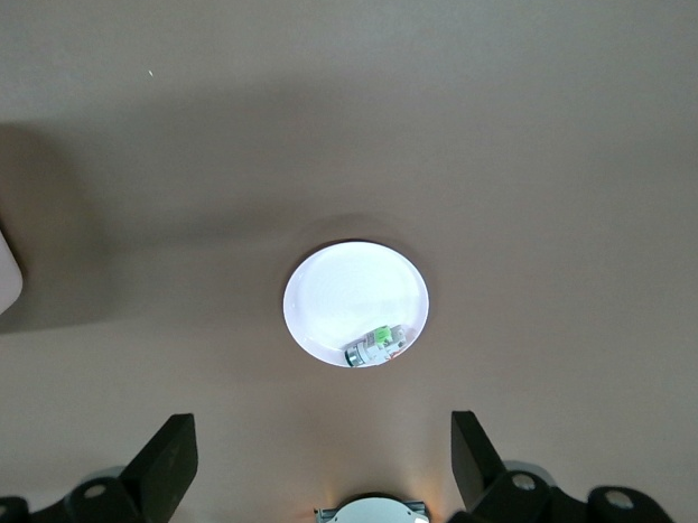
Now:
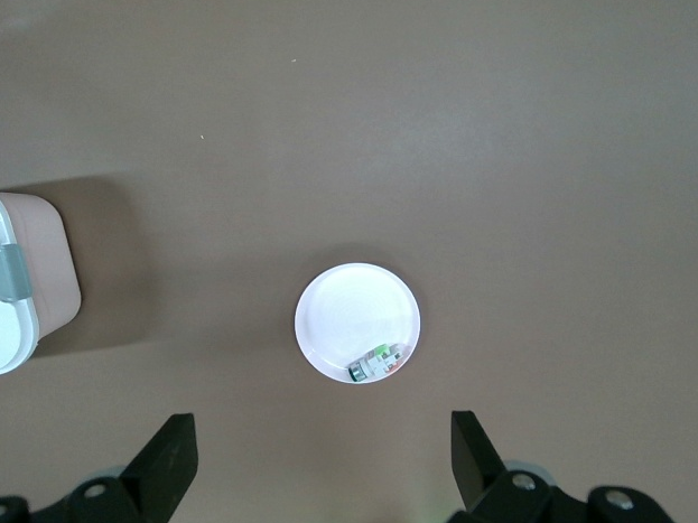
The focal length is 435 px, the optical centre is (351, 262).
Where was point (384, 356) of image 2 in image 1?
[386, 344]
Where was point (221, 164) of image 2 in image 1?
[181, 110]
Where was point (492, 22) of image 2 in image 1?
out of view
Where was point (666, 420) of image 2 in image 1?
[673, 399]
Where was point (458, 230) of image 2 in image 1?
[483, 202]
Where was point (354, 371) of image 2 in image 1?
[351, 356]
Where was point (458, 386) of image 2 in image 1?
[463, 368]
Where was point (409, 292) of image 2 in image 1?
[417, 273]
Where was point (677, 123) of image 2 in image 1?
out of view
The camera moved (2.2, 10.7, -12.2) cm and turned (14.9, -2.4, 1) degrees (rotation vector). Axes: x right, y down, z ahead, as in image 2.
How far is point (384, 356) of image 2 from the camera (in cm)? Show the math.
In image 1: (386, 344)
Lens distortion: small
Corrected for the turn = (386, 344) rotated by (-14.9, 2.4, -1) degrees = (411, 470)
Parallax in y = 470 - 356 = 114 px
Pixels from centre = 470 - 262 = 208 px
Depth = (focal length · move down - pixels from centre · move ahead) / parallax = (435 · 10.7 - 208 · (-12.2)) / 114 = (4654.5 - (-2537.6)) / 114 = 7192.1 / 114 = 63.1 cm
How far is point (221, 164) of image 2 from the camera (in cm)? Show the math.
In image 1: (181, 110)
Lens distortion: small
Corrected for the turn = (181, 110) rotated by (-14.9, 2.4, -1) degrees = (208, 233)
Parallax in y = 233 - 164 = 69 px
Pixels from centre = 233 - 262 = -29 px
Depth = (focal length · move down - pixels from centre · move ahead) / parallax = (435 · 10.7 - (-29) · (-12.2)) / 69 = (4654.5 - 353.8) / 69 = 4300.7 / 69 = 62.3 cm
